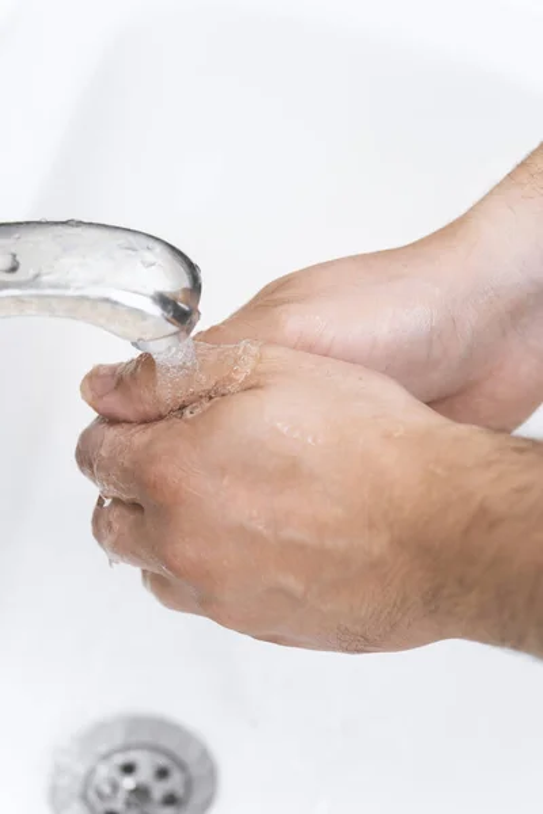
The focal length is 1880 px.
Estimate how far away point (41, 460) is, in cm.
86.7
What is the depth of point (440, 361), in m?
0.827
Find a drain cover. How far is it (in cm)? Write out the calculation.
Location: (133, 771)
Edges: (53, 773), (213, 767)
Apparent size = √((213 − 53)² + (773 − 767)²) = 160 px
Real size ≈ 7.0 cm
Distance = focal length × real size ÷ apparent size = 1880 × 7.0 ÷ 160 = 82.2 cm
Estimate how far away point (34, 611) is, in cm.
82.9
